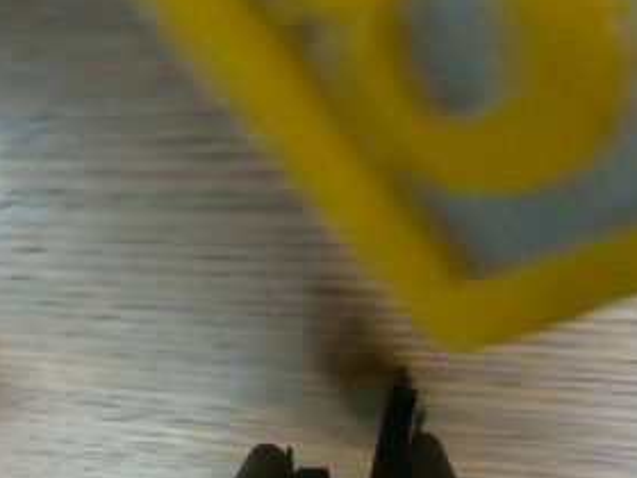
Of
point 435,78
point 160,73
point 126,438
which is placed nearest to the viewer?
point 435,78

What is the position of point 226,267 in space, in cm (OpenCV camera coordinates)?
(-1.1, 0.3, 8.7)

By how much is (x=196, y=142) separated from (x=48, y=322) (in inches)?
1.60

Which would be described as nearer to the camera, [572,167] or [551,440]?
[572,167]

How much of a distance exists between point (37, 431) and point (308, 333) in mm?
57

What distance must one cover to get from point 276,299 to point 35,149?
1.29 inches

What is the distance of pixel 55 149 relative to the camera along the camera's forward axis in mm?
81

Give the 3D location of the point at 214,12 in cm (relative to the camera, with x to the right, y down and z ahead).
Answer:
(-0.5, -1.0, 3.3)

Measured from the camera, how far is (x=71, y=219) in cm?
8.8

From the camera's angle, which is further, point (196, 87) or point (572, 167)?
point (196, 87)

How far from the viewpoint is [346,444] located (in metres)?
0.105

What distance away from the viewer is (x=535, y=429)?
9.5cm

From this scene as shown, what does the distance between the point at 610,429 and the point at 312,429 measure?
0.127 ft

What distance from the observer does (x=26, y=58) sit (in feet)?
0.242

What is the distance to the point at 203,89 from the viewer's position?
7.2cm

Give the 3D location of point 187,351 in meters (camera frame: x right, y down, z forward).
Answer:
(-0.018, 0.015, 0.099)

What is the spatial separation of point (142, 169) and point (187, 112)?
0.033 feet

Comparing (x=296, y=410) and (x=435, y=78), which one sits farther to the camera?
(x=296, y=410)

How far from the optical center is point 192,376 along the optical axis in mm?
102

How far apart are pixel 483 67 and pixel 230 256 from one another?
5.7 cm

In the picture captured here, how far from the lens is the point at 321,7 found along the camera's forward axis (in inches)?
1.29

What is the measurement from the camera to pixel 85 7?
0.069 metres

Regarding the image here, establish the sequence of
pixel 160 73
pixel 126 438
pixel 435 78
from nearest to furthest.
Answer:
1. pixel 435 78
2. pixel 160 73
3. pixel 126 438
